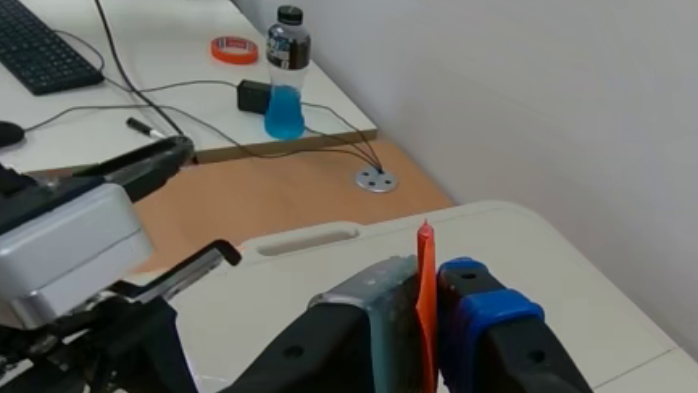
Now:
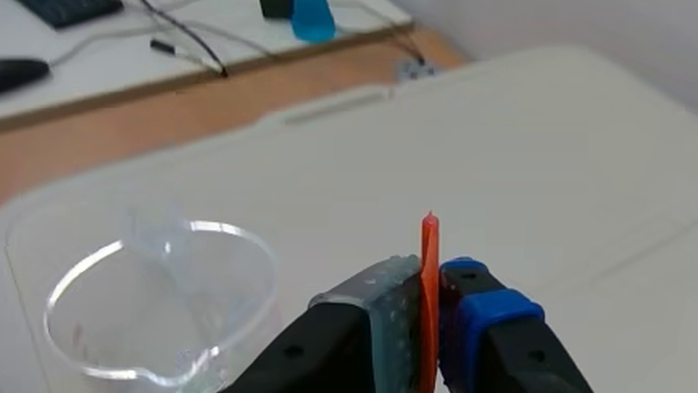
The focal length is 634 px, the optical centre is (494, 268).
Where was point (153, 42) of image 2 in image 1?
[130, 120]
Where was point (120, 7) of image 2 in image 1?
[100, 80]
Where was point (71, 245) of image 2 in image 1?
hidden
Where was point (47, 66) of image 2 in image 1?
[22, 131]
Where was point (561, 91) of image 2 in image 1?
[503, 245]
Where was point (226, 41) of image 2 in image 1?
[200, 128]
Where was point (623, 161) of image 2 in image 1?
[547, 319]
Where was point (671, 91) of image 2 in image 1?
[596, 241]
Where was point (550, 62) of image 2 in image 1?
[496, 216]
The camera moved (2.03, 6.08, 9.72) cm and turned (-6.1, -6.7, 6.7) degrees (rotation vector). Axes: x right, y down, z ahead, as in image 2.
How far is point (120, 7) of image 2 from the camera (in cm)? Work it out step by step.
In image 1: (100, 80)
Lens distortion: too large to triangulate
Estimated depth ≈ 103.2 cm
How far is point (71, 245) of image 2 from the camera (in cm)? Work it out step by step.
In image 1: hidden, so can't triangulate
Estimated depth ≈ 39.5 cm
